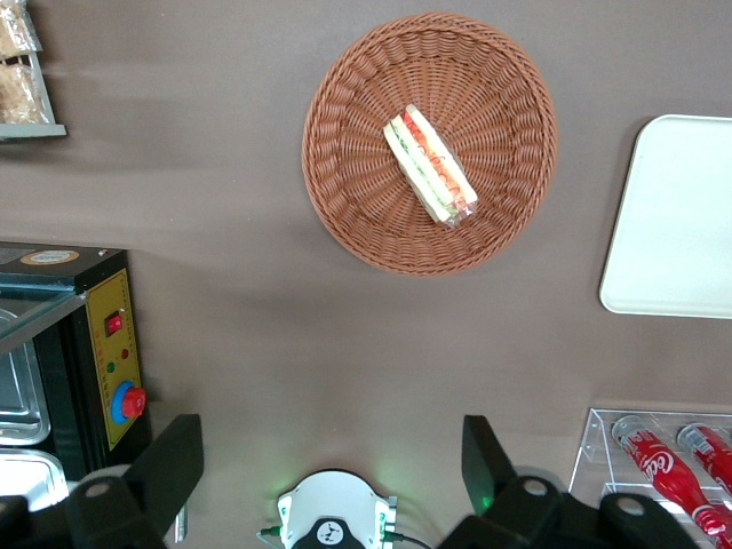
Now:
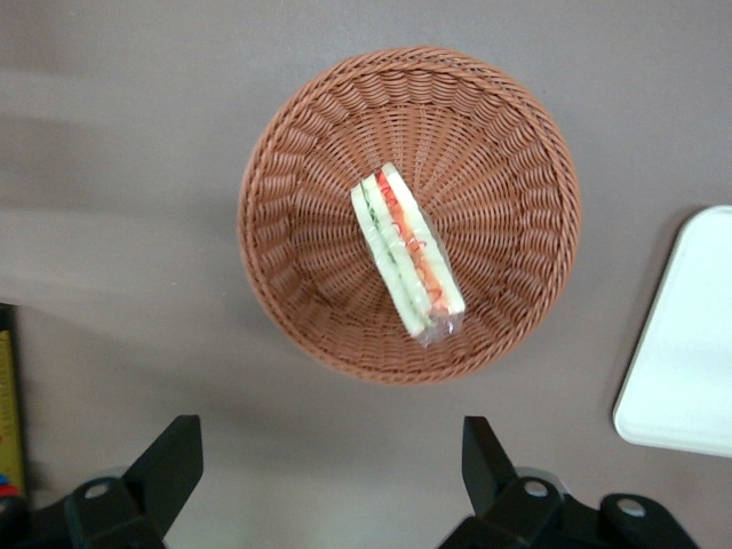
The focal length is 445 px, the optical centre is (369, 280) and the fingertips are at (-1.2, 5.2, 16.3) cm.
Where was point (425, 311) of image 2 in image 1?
[449, 203]
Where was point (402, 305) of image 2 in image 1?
[431, 202]
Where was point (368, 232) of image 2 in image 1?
[401, 156]
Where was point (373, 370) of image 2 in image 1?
[411, 266]
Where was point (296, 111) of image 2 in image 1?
[341, 70]
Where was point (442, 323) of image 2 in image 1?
[462, 210]
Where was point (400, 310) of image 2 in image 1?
[431, 205]
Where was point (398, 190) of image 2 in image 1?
[420, 122]
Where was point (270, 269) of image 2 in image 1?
[327, 195]
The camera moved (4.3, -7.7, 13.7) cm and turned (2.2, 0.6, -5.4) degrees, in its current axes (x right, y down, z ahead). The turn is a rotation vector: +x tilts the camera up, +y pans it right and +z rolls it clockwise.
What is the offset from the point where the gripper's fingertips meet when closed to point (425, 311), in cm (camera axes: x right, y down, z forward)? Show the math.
Match in image 1: (449, 203)
Lens distortion: small
With the camera's turn undone = (449, 203) rotated by (-2.2, -0.6, 5.4) degrees = (450, 228)
Shift in y = 228 - 311 = -83 px
Pixels from centre = 228 - 280 = -52 px
Depth = (focal length * move down - pixels from centre * move ahead) / shift = (445 * (-7.7) - (-52) * 13.7) / (-83) = (-3426.5 - (-712.4)) / (-83) = -2714.1 / (-83) = 32.7 cm
Right of the camera = (x - centre x) * depth / focal length = (425 - 369) * 32.7 / 445 = 4.1 cm
Down from the camera = (y - centre y) * depth / focal length = (311 - 280) * 32.7 / 445 = 2.3 cm
From the fingertips = (right, down, depth) - fingertips = (4.1, 2.3, 32.7) - (-1.2, 5.2, 16.3) = (5.3, -2.9, 16.4) cm
Between the fingers? no
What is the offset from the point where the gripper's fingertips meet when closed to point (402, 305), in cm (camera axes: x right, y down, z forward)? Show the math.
Match in image 1: (431, 202)
Lens distortion: small
With the camera's turn undone = (431, 202) rotated by (-2.2, -0.6, 5.4) degrees = (432, 225)
Shift in y = 225 - 305 = -80 px
Pixels from centre = 225 - 280 = -55 px
Depth = (focal length * move down - pixels from centre * move ahead) / shift = (445 * (-7.7) - (-55) * 13.7) / (-80) = (-3426.5 - (-753.5)) / (-80) = -2673 / (-80) = 33.4 cm
Right of the camera = (x - centre x) * depth / focal length = (402 - 369) * 33.4 / 445 = 2.5 cm
Down from the camera = (y - centre y) * depth / focal length = (305 - 280) * 33.4 / 445 = 1.9 cm
From the fingertips = (right, down, depth) - fingertips = (2.5, 1.9, 33.4) - (-1.2, 5.2, 16.3) = (3.7, -3.3, 17.1) cm
Between the fingers? no
